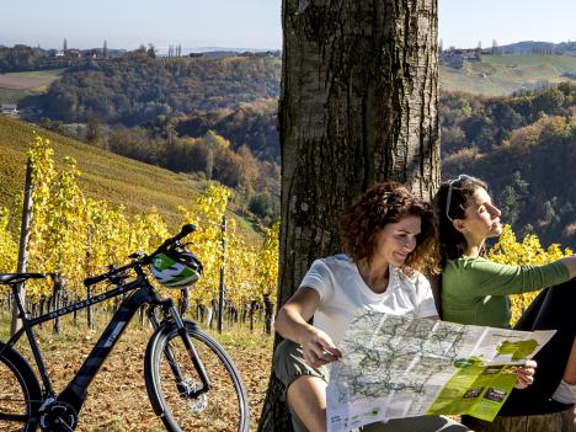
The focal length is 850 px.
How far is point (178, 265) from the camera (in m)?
4.145
